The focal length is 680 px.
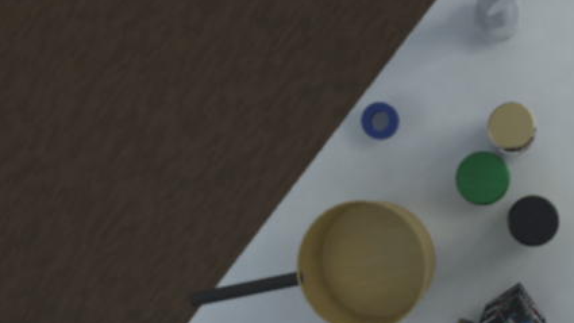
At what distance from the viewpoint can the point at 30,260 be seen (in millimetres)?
2471

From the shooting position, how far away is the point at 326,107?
213.7cm

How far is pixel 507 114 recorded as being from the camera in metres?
0.920

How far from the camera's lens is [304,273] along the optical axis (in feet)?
3.480

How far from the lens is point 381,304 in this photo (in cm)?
110.5

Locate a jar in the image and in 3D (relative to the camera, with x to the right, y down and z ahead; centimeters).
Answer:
[512,129], at (31.0, -4.6, 91.7)

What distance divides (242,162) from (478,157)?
1269 millimetres

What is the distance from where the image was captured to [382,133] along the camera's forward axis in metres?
1.101

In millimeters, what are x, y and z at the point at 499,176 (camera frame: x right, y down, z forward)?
(324, 21, 1019)

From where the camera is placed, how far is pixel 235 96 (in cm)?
224.1

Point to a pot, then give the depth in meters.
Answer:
(353, 268), 1.124 meters

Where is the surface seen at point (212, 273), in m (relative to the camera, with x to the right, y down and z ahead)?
(-0.233, 0.360, 2.245)

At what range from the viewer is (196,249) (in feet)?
7.438
